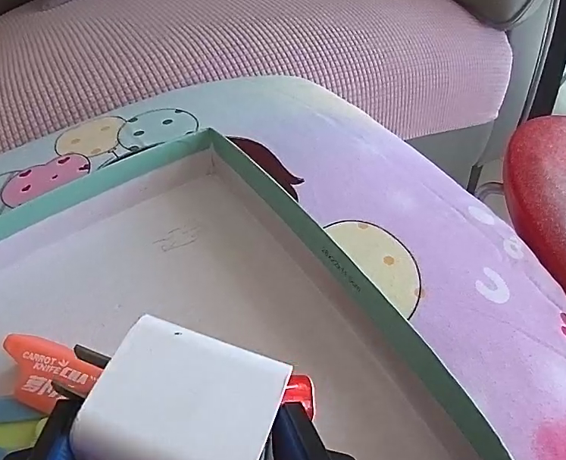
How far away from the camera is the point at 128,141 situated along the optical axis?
11.87 inches

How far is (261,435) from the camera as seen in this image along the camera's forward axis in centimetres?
9.3

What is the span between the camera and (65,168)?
28.1 centimetres

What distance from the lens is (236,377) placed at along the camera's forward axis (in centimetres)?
10.3

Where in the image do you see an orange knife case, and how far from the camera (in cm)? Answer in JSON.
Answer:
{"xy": [52, 368], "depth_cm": 15.6}

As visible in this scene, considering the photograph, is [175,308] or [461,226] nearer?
[175,308]

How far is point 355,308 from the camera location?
7.68 inches

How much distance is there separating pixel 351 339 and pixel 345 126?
6.84 inches

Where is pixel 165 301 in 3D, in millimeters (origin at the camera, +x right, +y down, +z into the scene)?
(-53, 32, 205)

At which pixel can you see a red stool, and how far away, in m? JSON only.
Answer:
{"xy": [552, 193], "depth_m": 0.293}

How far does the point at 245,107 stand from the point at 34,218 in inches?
6.99

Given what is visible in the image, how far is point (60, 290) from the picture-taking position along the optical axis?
207 mm

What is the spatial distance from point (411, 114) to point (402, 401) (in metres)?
0.469

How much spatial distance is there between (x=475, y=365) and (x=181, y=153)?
0.182 metres

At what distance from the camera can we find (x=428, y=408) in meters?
0.167

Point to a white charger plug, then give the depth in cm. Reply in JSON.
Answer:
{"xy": [183, 424], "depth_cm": 9.2}

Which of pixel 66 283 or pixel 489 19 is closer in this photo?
pixel 66 283

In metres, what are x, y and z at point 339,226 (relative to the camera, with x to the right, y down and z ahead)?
(0.029, -0.002, 0.238)

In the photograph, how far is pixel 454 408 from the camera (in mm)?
156

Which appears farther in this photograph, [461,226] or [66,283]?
[461,226]
